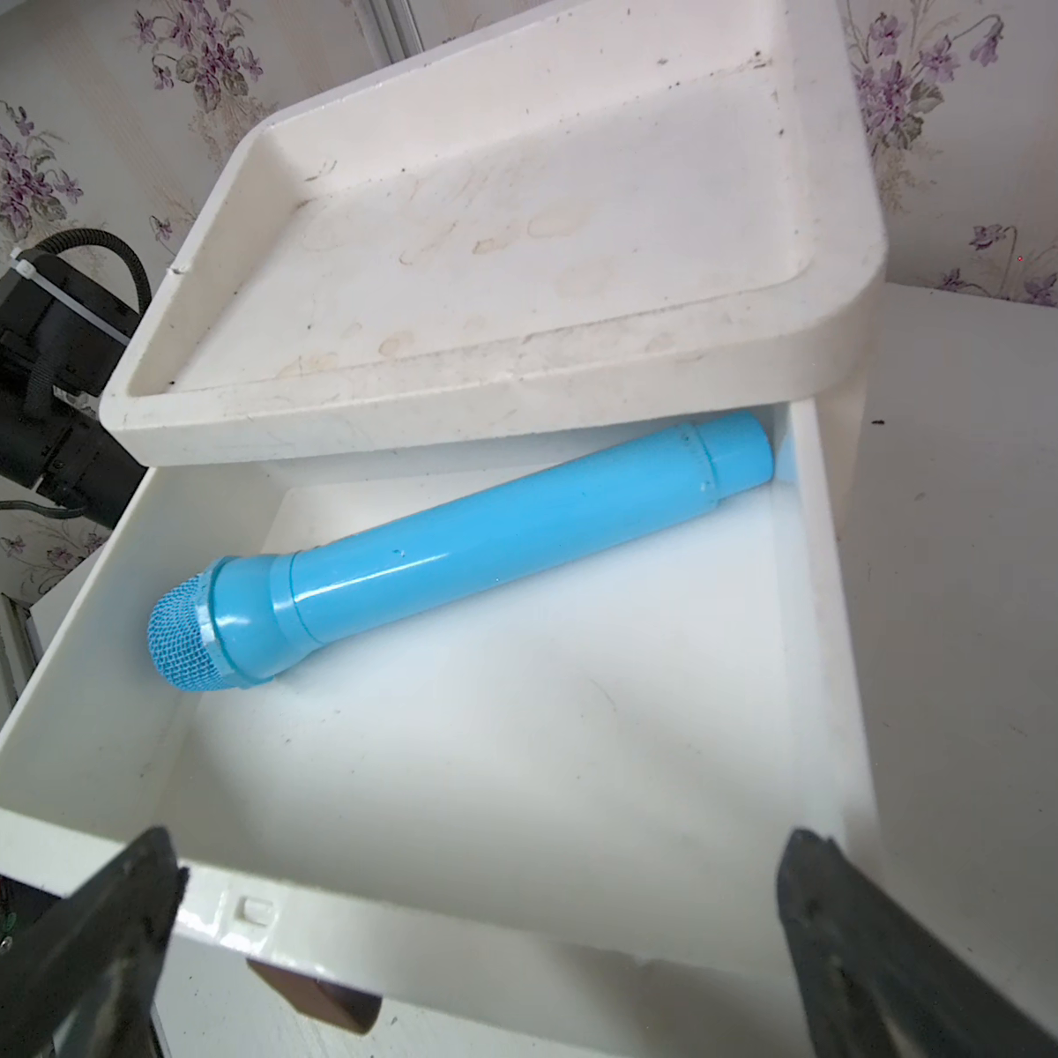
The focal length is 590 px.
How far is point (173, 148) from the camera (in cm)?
62.7
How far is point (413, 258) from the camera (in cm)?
23.6
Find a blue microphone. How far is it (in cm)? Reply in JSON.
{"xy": [236, 626], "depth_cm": 21.1}
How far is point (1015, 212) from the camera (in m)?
0.431
